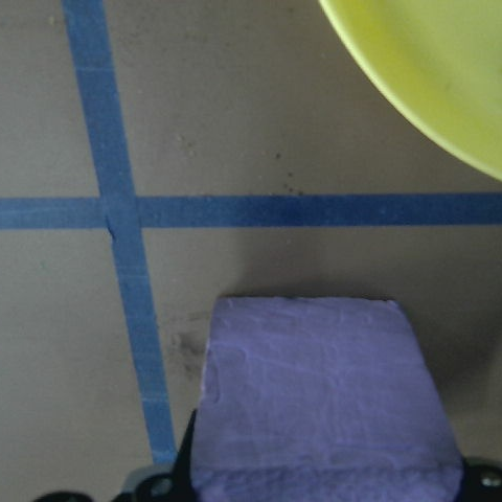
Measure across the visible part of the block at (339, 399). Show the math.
True size ~ 5.8 cm
Opposite edges: (200, 399), (439, 399)
Size in the image = 439 - 200 = 239 px
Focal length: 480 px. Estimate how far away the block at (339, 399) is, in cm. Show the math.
Depth = focal length * true size / size in the image = 480 * 5.8 / 239 = 11.6 cm
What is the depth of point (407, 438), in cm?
10.6
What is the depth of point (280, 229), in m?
0.143
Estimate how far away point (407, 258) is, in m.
0.147
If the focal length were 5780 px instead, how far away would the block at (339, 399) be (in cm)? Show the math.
Depth = focal length * true size / size in the image = 5780 * 5.8 / 239 = 140.3 cm
